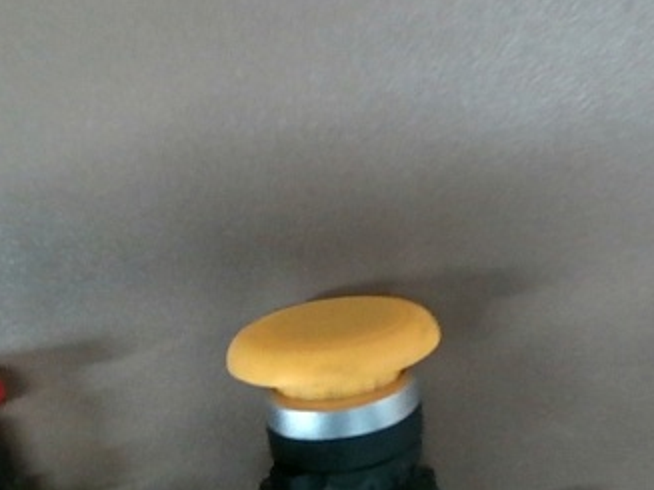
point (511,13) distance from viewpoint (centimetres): 15
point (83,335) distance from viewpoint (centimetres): 18
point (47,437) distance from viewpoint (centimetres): 18
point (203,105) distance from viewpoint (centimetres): 17
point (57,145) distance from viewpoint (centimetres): 17
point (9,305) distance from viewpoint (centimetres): 18
